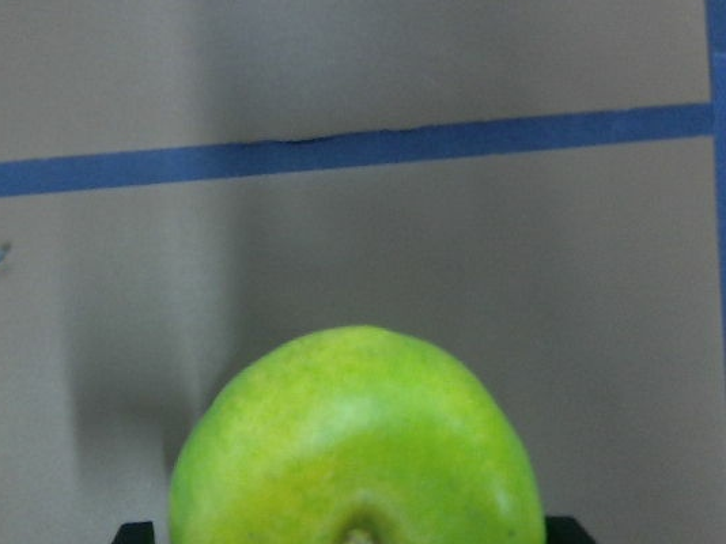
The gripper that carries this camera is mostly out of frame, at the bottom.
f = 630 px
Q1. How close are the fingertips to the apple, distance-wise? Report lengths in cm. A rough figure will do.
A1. 4 cm.

